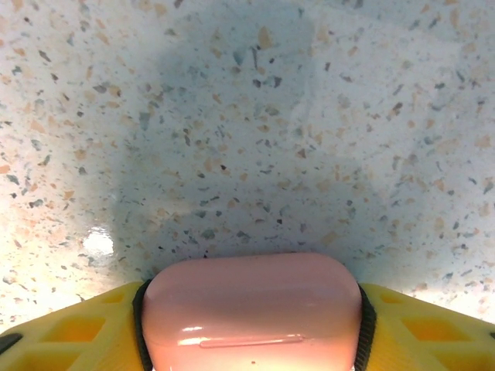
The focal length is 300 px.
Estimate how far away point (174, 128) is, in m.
0.076
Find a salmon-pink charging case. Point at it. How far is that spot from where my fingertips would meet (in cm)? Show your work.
Where the fingertips would meet: pixel (253, 301), depth ≈ 9.3 cm
Salmon-pink charging case: pixel (282, 312), depth ≈ 7.4 cm
Forward = object depth - fingertip depth = 7.4 - 9.3 = -1.9 cm
Right of the fingertips ≈ 0.7 cm
Down from the fingertips ≈ -0.4 cm
Total distance = √(forward² + right² + down²) = √((-1.9)² + 0.7² + (-0.4)²) = 2.1 cm
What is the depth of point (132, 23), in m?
0.067
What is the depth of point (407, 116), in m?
0.075
